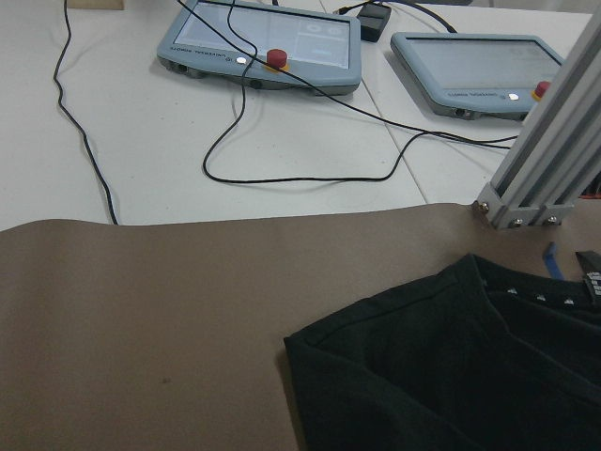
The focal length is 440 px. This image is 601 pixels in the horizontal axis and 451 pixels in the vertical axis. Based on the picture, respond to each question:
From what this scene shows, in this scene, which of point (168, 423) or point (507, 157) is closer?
point (168, 423)

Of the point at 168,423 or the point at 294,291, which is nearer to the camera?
the point at 168,423

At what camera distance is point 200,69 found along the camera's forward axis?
61.6 cm

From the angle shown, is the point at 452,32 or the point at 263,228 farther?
the point at 452,32

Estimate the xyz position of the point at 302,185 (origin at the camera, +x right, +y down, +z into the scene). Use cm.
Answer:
(0.2, -5.0, 51.8)

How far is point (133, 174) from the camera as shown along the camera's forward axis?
494 mm

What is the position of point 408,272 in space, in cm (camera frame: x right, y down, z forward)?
(7.7, 3.2, 31.1)

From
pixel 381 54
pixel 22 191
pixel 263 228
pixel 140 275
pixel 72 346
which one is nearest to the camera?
pixel 72 346

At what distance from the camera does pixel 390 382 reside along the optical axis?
24.8 centimetres

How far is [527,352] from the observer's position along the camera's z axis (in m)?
0.270

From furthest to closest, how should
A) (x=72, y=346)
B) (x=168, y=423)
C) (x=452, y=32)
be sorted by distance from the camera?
(x=452, y=32) → (x=72, y=346) → (x=168, y=423)

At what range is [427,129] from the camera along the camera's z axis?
626 mm

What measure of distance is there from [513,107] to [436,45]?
18.7 centimetres

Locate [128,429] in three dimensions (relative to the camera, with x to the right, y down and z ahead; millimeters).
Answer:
(-87, 102, 220)

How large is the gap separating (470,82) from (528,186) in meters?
0.417

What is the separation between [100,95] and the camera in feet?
1.919

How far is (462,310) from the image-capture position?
284mm

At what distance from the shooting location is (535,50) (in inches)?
30.76

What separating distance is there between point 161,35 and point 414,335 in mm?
656

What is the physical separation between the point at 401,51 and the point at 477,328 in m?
0.571

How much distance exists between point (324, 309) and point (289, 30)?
0.570 m

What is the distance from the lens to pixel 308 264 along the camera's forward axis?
305mm

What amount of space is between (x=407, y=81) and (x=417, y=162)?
20.7 cm
